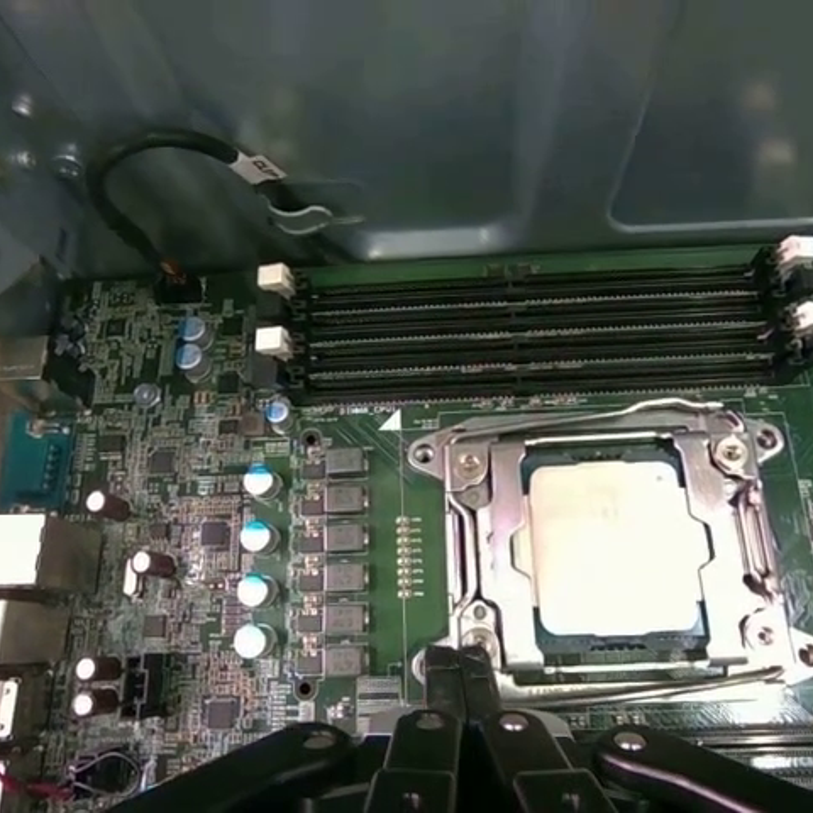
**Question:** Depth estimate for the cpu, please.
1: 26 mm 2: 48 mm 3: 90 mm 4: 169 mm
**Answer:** 4: 169 mm

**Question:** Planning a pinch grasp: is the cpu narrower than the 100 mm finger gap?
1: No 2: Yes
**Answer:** 2: Yes

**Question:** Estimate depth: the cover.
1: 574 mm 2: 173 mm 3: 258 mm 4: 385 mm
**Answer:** 2: 173 mm

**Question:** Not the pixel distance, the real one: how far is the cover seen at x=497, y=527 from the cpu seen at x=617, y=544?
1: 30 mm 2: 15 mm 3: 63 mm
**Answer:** 1: 30 mm

